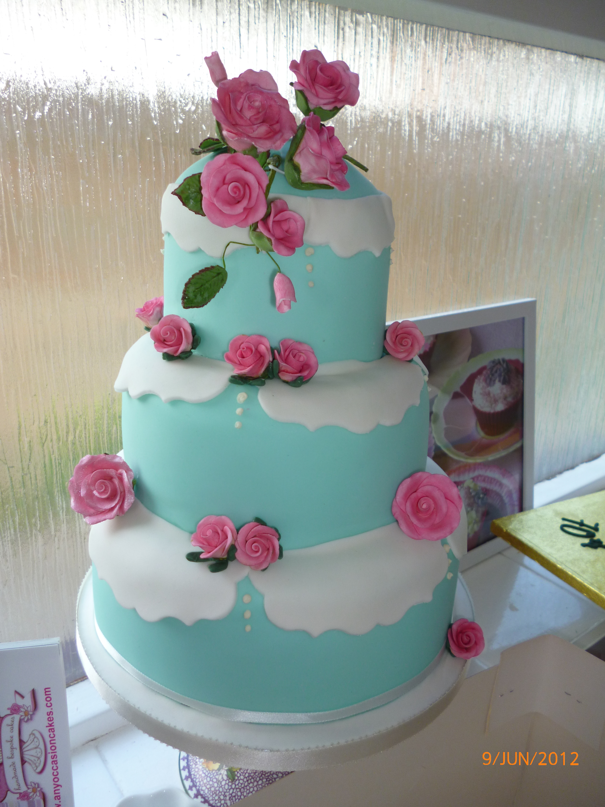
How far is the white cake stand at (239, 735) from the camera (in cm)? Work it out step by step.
Edge pixels: (77, 605), (457, 692)
Physical span ≈ 31.2 cm
Span in pixels = √((457 − 77)² + (692 − 605)²) = 390 px
Focal length ≈ 650 px
Distance = focal length × physical span ÷ span in pixels = 650 × 31.2 ÷ 390 = 52.0 cm
